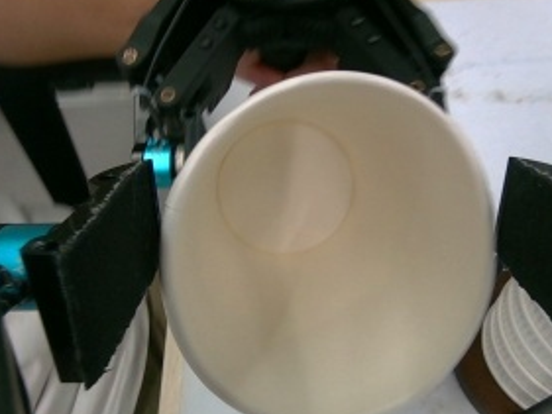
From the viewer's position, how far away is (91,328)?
0.237ft

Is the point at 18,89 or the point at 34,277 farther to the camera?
the point at 18,89

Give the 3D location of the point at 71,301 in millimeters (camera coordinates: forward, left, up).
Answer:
(68, 32, -15)

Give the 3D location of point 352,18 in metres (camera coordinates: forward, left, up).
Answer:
(0.161, -0.029, 0.072)

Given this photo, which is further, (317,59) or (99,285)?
(317,59)

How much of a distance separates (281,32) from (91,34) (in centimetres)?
23.4

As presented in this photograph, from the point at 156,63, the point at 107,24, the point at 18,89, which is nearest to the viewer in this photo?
the point at 156,63

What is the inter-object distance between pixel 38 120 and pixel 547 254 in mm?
489

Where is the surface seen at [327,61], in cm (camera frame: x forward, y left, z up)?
(18.8, -2.3, 6.4)

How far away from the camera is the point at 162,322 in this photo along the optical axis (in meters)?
0.366

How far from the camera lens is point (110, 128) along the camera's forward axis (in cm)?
136.8

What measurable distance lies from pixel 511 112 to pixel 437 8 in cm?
19.8

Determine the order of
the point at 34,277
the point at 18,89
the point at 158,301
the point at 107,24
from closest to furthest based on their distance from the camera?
the point at 34,277
the point at 107,24
the point at 158,301
the point at 18,89

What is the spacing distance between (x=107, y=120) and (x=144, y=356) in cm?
121.2

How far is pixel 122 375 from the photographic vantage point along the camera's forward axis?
317 millimetres

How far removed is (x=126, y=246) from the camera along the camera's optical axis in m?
0.082

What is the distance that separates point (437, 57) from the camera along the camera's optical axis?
153mm

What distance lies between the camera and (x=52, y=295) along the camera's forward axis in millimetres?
67

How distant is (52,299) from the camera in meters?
0.067

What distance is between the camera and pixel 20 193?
121.5cm

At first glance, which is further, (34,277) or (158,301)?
(158,301)

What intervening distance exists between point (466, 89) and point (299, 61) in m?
0.278

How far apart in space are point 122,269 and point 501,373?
0.715 ft
